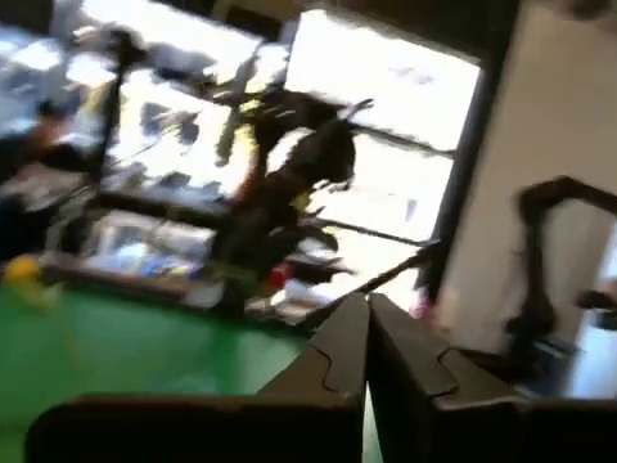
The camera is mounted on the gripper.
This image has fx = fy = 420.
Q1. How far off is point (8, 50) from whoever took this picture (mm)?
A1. 2988 millimetres

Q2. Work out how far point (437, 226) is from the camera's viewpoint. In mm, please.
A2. 802 millimetres

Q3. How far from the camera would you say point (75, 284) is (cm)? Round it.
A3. 73 centimetres

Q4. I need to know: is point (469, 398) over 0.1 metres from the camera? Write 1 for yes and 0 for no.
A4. 0

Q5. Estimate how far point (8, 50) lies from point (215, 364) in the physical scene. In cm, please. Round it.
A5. 341 centimetres

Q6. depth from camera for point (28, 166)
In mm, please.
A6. 2134 millimetres

